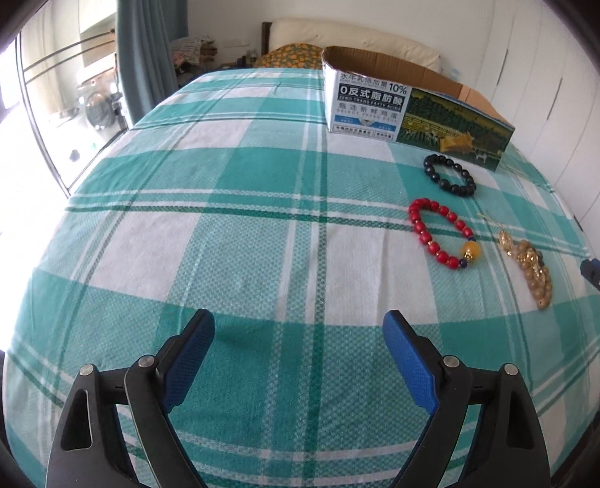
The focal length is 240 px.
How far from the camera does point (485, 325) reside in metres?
0.123

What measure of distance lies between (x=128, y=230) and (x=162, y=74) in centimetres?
174.5

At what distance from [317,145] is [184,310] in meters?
0.203

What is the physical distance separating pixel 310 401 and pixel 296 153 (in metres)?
0.210

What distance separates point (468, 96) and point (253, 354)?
53.2cm

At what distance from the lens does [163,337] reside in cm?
11.0

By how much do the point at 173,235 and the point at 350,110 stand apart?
0.226 meters

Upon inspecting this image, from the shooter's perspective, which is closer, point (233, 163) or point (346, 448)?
point (346, 448)

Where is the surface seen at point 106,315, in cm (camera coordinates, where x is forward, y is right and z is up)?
(11.1, -12.8, -4.6)

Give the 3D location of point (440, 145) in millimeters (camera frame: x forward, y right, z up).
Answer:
(252, 186, 130)

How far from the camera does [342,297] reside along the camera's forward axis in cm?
13.5

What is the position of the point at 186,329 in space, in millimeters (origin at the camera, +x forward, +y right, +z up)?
(89, -49, -37)

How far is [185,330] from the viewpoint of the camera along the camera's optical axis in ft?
0.290

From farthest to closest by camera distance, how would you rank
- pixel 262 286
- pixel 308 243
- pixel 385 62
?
pixel 385 62 > pixel 308 243 > pixel 262 286

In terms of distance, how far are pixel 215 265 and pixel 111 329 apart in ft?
0.280

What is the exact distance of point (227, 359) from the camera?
10.8cm

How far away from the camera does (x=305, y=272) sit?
0.144 m

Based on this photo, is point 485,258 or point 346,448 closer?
point 346,448

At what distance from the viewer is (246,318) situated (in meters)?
0.123

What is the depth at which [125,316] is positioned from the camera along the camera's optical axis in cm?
11.3

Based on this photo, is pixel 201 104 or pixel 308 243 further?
pixel 201 104

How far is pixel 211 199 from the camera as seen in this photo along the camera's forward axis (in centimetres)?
17.9

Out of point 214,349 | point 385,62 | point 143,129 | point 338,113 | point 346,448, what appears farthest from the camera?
point 385,62
